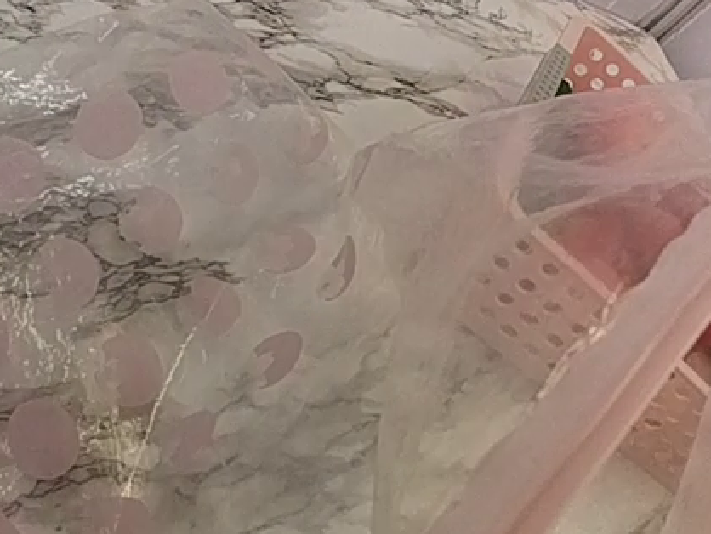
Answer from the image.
Which object lies further away from the lens, the surface at (126, 28) or the surface at (405, 89)?
The surface at (405, 89)
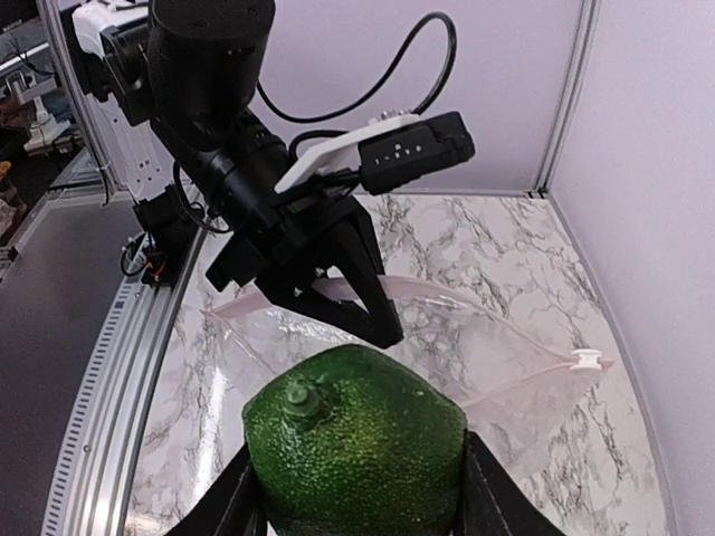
Which object lies further away from the lens, the surface at (107, 367) or the surface at (401, 518)?
The surface at (107, 367)
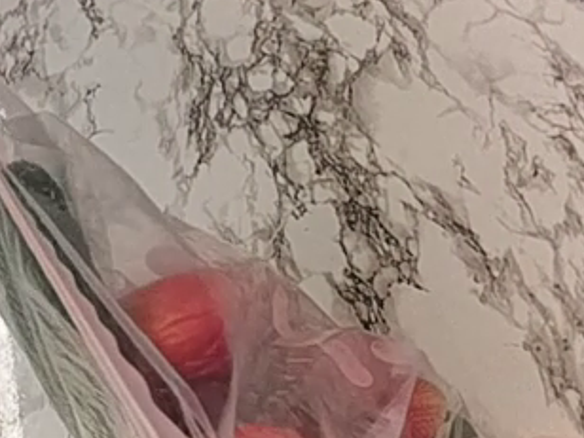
Which object lies further away from the lens, the surface at (262, 10) or the surface at (564, 181)?
The surface at (262, 10)
